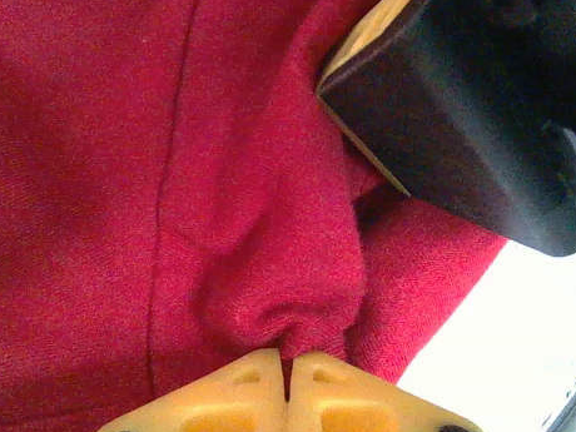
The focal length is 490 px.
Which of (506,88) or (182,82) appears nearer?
(506,88)

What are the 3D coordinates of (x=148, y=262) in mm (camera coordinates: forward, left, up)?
(110, 31, -10)

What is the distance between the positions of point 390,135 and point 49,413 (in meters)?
0.093

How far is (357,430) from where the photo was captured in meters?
0.075

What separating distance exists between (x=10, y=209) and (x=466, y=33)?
9.7 cm

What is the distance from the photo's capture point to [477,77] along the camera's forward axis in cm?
6.4

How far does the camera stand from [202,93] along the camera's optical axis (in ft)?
0.373

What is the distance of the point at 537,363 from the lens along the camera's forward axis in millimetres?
158

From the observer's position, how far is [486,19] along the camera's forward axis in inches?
2.36

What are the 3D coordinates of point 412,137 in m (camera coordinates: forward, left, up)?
(0.084, -0.021, 0.014)

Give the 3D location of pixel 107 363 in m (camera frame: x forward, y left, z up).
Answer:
(0.107, 0.040, -0.032)

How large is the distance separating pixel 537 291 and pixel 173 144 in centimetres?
12.8

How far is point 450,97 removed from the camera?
2.57 inches

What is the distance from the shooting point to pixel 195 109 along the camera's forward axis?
0.113 metres

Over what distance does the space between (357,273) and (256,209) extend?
2.6cm

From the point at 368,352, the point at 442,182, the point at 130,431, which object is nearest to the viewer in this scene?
the point at 130,431

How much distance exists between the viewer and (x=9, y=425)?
0.342ft

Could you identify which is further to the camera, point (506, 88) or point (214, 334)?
point (214, 334)

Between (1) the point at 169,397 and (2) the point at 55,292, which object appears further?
(2) the point at 55,292

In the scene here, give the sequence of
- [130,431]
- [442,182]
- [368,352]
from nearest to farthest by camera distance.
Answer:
[130,431] → [442,182] → [368,352]

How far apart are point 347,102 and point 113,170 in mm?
56

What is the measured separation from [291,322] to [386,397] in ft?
0.098

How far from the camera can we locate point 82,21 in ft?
0.355
